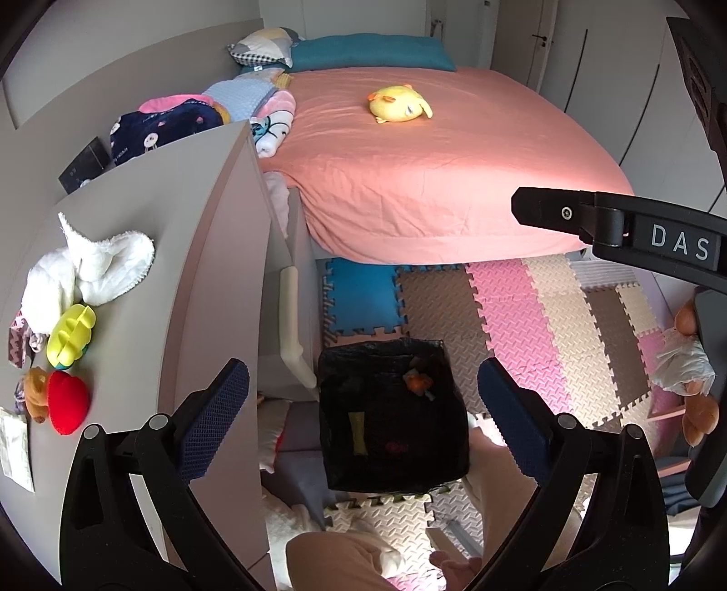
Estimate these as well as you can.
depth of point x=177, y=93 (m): 0.69
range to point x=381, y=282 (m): 1.05
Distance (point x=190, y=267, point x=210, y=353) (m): 0.07
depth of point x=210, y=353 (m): 0.19
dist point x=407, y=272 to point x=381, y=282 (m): 0.11
